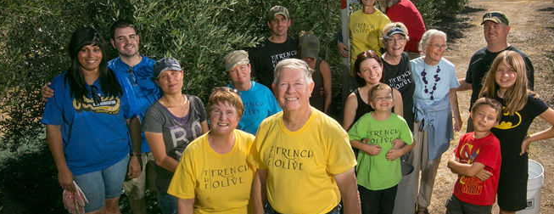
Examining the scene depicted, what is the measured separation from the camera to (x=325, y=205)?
118 inches

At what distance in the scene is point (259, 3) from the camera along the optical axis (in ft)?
22.4

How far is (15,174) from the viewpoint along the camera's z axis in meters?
7.17

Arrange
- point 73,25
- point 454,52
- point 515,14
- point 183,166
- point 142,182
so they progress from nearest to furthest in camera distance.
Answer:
point 183,166 → point 142,182 → point 73,25 → point 454,52 → point 515,14

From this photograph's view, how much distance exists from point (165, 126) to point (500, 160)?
2874mm

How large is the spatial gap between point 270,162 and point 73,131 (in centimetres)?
187

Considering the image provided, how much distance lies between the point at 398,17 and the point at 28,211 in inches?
221

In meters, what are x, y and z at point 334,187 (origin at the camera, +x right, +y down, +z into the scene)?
(0.37, 0.52, 3.07)

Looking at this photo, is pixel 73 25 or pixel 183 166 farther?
pixel 73 25

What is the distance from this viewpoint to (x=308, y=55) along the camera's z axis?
18.5 feet

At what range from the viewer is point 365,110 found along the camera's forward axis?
451 centimetres

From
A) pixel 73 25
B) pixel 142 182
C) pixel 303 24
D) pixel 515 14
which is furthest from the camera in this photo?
pixel 515 14

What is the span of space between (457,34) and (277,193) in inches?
673

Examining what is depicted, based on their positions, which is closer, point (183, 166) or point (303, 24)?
point (183, 166)

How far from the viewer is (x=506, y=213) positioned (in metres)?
4.32

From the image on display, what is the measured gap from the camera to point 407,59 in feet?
16.5

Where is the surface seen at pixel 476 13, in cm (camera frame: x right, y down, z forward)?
(1000, -470, 2370)

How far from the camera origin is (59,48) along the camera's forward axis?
19.4 feet

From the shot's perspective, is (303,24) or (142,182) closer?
(142,182)

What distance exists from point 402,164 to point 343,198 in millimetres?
2229

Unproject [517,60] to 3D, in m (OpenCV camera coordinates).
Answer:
(2.09, -0.40, 4.11)

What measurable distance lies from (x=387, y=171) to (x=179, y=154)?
188 centimetres

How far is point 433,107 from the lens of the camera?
497 cm
